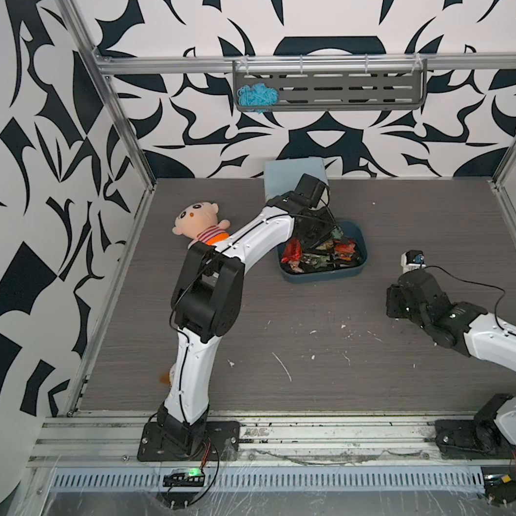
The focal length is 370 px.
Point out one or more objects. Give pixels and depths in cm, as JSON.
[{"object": "green floral tea bag", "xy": [325, 261], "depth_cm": 96.9}]
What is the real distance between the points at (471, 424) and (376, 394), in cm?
19.7
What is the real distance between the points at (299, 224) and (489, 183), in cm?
82.5
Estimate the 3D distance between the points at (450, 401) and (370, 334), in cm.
21.9
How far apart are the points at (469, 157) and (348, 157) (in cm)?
39.3
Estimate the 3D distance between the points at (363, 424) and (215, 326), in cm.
44.4
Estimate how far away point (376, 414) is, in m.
0.802
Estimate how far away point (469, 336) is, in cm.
58.3
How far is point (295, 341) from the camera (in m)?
0.894
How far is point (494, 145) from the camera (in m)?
1.172
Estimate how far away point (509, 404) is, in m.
0.643
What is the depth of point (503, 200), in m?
1.231
